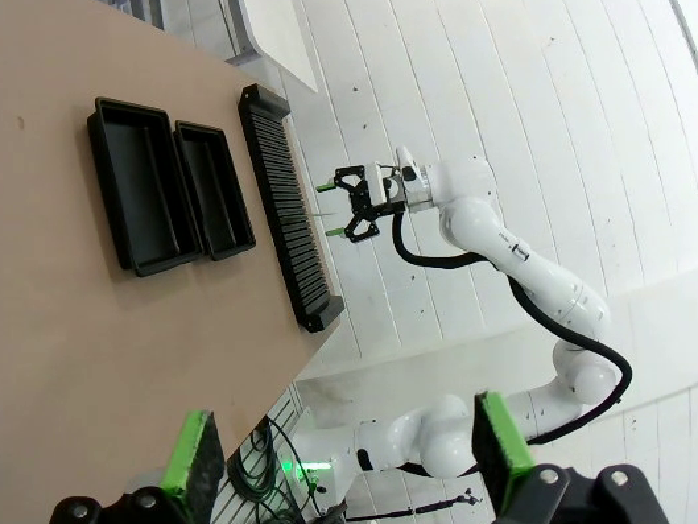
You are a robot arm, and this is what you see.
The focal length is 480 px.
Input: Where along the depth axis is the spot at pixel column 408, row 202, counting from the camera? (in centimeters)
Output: about 88.4 centimeters
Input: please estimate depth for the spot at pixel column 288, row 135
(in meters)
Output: about 1.095 meters
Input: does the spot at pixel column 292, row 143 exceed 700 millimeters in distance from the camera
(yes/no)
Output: yes
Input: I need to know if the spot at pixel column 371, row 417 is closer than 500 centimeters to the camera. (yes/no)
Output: yes
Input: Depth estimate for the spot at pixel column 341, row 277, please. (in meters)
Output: about 2.113 meters
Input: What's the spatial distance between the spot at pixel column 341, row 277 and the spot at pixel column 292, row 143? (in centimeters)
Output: about 106.4 centimeters
